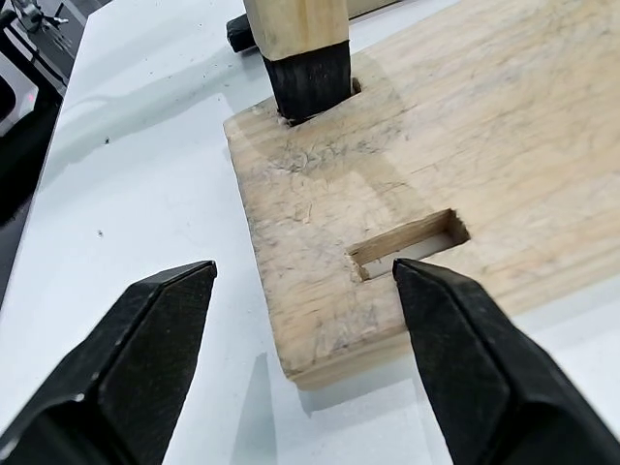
Operator: What distance separates point x=385, y=41 from point x=533, y=316 (metres)?
Robot: 0.150m
Operator: Length of the straight line joining point x=536, y=237 and point x=486, y=95 (metres)?
Robot: 0.067m
Operator: Order point x=486, y=95 and point x=536, y=237 by distance to the camera: which is closest?
Robot: point x=536, y=237
Operator: Figure out the depth difference between point x=385, y=41 and the closer point x=533, y=316
(Unit: metres)
Robot: 0.059m
Operator: As seen in the photo, which lies farther from the camera: point x=526, y=92 or point x=177, y=111?
Robot: point x=177, y=111
Operator: Range to point x=352, y=221 (metres)?
Robot: 0.109m
